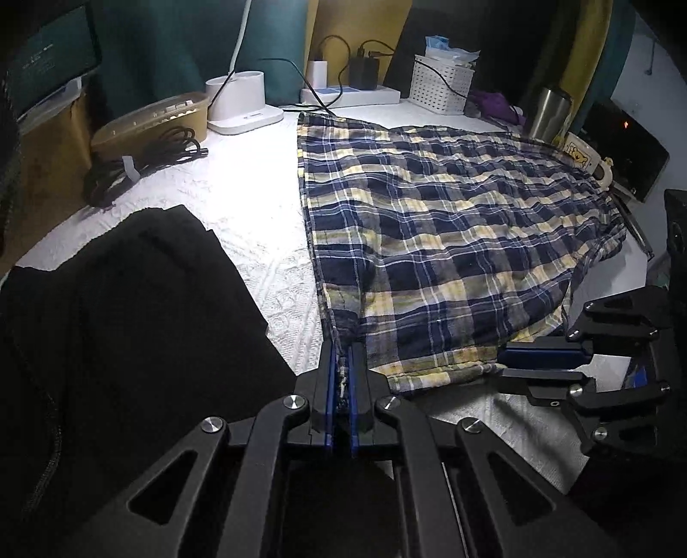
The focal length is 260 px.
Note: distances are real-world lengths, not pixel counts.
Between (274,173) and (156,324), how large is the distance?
172 mm

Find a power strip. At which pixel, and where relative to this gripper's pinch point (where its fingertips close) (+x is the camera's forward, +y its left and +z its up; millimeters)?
[352, 95], offset (238, -21, 358)

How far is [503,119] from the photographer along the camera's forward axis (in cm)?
43.4

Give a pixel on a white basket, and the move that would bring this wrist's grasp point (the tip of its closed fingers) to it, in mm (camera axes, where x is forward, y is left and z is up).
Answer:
(442, 86), offset (234, -193, 404)

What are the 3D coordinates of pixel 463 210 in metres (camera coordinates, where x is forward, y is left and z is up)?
(0.198, -0.103, 0.061)

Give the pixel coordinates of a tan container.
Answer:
[150, 116]

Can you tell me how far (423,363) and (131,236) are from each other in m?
0.196

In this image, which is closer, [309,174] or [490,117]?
[309,174]

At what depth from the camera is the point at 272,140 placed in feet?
0.900

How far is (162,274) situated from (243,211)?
0.084 metres

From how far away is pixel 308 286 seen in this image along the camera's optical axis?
157mm

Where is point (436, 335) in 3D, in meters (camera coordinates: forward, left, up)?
(0.134, -0.052, -0.029)

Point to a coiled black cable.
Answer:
(142,159)

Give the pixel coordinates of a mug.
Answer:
(588, 159)

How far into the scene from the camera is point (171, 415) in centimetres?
9.2

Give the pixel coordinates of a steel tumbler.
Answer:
(550, 116)

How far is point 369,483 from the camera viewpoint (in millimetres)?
92

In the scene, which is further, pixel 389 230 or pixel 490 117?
pixel 490 117

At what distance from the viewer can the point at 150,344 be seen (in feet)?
0.353

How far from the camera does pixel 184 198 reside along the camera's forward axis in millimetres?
195

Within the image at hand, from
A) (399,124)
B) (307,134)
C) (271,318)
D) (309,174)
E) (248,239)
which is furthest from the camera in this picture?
(399,124)

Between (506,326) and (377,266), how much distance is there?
0.091 m

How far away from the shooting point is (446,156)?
0.846 feet
